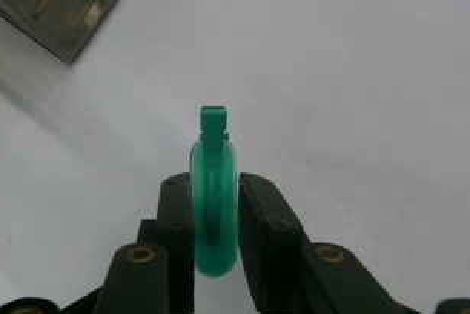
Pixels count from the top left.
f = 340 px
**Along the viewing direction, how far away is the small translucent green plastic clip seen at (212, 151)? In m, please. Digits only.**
0.095

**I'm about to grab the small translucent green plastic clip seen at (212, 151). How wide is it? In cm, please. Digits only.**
1.2

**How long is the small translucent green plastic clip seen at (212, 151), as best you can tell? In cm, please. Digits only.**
4.8

